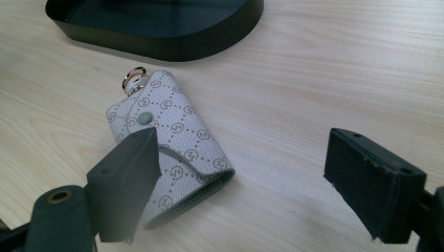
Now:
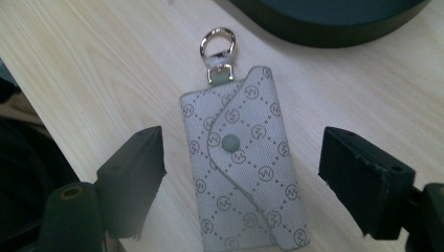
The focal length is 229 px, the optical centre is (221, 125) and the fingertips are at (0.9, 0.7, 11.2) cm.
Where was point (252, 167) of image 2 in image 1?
[166, 127]
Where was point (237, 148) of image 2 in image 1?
[151, 120]
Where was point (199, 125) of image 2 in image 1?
[121, 122]
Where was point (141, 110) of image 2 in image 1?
[78, 145]
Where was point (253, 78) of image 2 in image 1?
[156, 76]
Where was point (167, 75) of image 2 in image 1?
[98, 112]
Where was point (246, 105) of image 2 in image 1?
[153, 92]
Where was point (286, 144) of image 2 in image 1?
[191, 107]
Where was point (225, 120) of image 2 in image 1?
[139, 106]
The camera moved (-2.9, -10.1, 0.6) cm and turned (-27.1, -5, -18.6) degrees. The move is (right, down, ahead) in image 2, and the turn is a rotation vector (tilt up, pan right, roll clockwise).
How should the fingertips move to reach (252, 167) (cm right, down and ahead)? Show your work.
Same point in image 1: (166, 127)
Lens distortion: small
Corrected for the turn = (166, 127) rotated by (27.1, 5, 18.6) degrees = (202, -4)
Shift in y = -4 - 167 = -171 px
Pixels from centre = -4 - 125 = -129 px
Depth = (focal length * move down - pixels from centre * move ahead) / shift = (229 * (-10.1) - (-129) * 0.6) / (-171) = (-2312.9 - (-77.4)) / (-171) = -2235.5 / (-171) = 13.1 cm
Right of the camera = (x - centre x) * depth / focal length = (252 - 221) * 13.1 / 229 = 1.8 cm
Down from the camera = (y - centre y) * depth / focal length = (167 - 125) * 13.1 / 229 = 2.4 cm
Offset = (right, down, depth) - fingertips = (1.8, 2.4, 13.1) - (0.9, 0.7, 11.2) = (0.9, 1.7, 1.9) cm
Between the fingers? no
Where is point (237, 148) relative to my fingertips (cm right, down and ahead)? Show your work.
Same point in image 1: (151, 120)
Lens distortion: small
Corrected for the turn = (151, 120) rotated by (27.1, 5, 18.6) degrees = (188, -18)
Shift in y = -18 - 148 = -166 px
Pixels from centre = -18 - 125 = -143 px
Depth = (focal length * move down - pixels from centre * move ahead) / shift = (229 * (-10.1) - (-143) * 0.6) / (-166) = (-2312.9 - (-85.8)) / (-166) = -2227.1 / (-166) = 13.4 cm
Right of the camera = (x - centre x) * depth / focal length = (237 - 221) * 13.4 / 229 = 0.9 cm
Down from the camera = (y - centre y) * depth / focal length = (148 - 125) * 13.4 / 229 = 1.3 cm
Offset = (right, down, depth) - fingertips = (0.9, 1.3, 13.4) - (0.9, 0.7, 11.2) = (0.0, 0.6, 2.2) cm
Between the fingers? no
